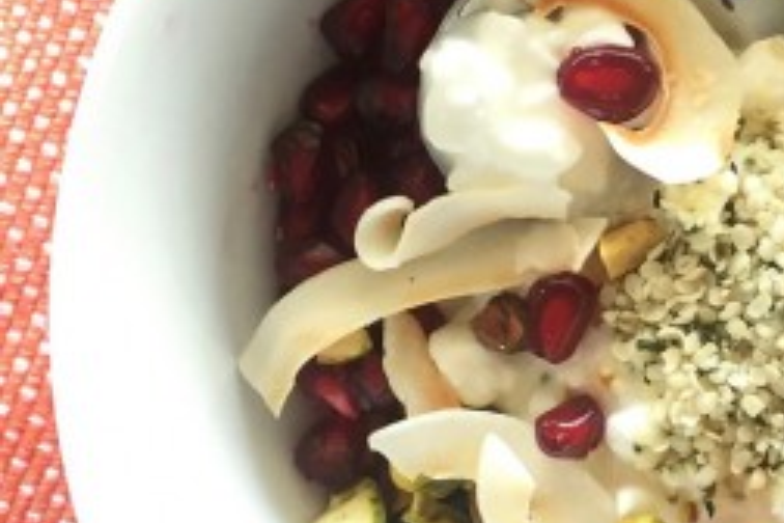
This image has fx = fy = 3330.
From the image, estimate how long the coconut flake @ (402, 291) really is.

1.6 inches.

Depth estimate for the coconut flake @ (402, 291), please.

13.8 inches.

what depth is the pomegranate seed @ (608, 82) at

13.4 inches.

need width of the pomegranate seed @ (608, 82)

0.3 inches.

